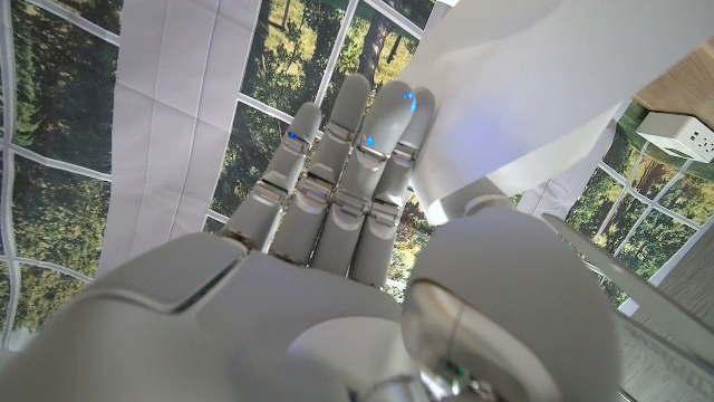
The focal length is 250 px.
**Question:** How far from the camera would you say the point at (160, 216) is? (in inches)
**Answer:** Its depth is about 17 inches.

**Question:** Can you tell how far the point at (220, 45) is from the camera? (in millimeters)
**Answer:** I'd estimate 358 millimeters.

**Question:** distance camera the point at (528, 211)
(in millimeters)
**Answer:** 537 millimeters or so.

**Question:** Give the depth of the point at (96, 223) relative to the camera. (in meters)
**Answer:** Maybe 0.43 meters.

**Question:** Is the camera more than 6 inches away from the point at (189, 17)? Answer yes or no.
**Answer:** Yes

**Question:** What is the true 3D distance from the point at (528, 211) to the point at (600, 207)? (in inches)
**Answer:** They're about 9 inches apart.

